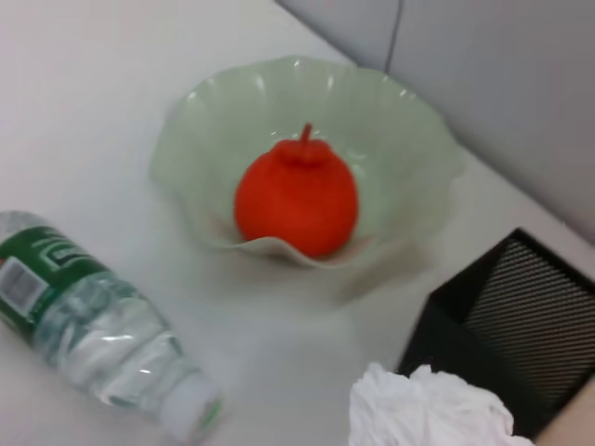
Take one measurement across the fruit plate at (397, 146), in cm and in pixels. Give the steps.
Physical size ≈ 21.1 cm
Edge pixels: (161, 133), (449, 188)
Size in pixels = sqrt((449 - 161)^2 + (188 - 133)^2) = 293 px
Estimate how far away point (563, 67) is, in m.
0.414
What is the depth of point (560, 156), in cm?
44.0
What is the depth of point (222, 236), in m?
0.391
